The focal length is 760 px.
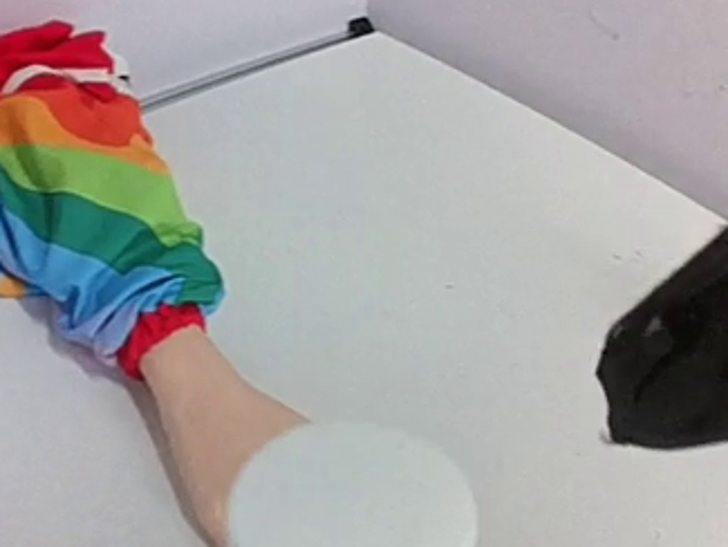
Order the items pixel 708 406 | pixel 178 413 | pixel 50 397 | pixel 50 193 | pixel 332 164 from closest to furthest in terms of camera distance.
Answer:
pixel 708 406 → pixel 178 413 → pixel 50 397 → pixel 50 193 → pixel 332 164

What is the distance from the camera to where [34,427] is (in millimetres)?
412

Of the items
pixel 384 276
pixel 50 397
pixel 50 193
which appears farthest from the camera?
pixel 384 276

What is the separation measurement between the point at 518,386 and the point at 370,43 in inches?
20.20

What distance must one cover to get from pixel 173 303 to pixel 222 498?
0.120 metres

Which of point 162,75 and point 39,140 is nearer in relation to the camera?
point 39,140

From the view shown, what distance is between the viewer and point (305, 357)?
48.6 cm

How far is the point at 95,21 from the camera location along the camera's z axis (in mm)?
640

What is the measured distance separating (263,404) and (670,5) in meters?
0.548

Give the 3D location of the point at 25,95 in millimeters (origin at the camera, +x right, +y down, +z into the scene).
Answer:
(-233, -122, 481)

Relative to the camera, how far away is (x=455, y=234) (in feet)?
1.998

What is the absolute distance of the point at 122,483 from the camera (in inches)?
15.57

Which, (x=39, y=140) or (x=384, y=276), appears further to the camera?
(x=384, y=276)

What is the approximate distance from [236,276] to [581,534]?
0.289 meters

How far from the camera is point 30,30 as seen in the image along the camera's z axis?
0.572 meters

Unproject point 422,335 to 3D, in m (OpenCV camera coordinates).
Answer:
(0.040, 0.042, 0.516)

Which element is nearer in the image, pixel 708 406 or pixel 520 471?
pixel 708 406

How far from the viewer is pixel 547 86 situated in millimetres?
807

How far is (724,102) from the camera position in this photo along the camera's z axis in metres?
0.673

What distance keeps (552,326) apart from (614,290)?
0.078 meters

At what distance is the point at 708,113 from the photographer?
69.0cm

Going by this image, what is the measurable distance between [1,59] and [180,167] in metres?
0.176

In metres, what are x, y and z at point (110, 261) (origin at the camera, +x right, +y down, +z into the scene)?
(-0.152, -0.007, 0.441)
